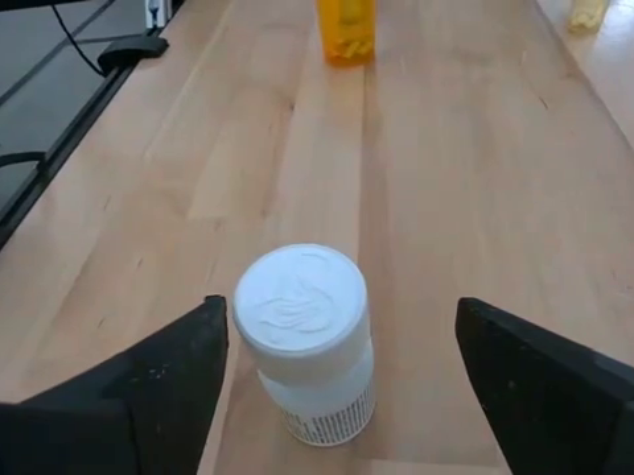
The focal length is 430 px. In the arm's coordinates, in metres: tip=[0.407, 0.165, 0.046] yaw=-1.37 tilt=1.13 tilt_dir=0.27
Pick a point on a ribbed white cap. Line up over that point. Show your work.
Ribbed white cap: pixel (301, 290)
Spot straight below the gripper: (350, 311)
Error right in the picture ≈ -0.010 m
Error up in the picture ≈ 0.000 m
Picture right, in the arm's axes = (cos(yaw), sin(yaw)) = (cos(-1.37), sin(-1.37)) = (0.199, -0.980)
Picture up, in the arm's axes = (-sin(yaw), cos(yaw)) = (0.980, 0.199)
Move = error right × picture right + error up × picture up = -0.010 × (0.199, -0.980) + 0.000 × (0.980, 0.199) = (-0.002, 0.010) m
Goal = tip + move = (0.407, 0.165) + (-0.002, 0.010) = (0.405, 0.175) m
Distance to move = √((-0.002)² + 0.010²) = 0.010 m
Already lined up (within 0.02 m)? 0.010 < 0.02, so yes
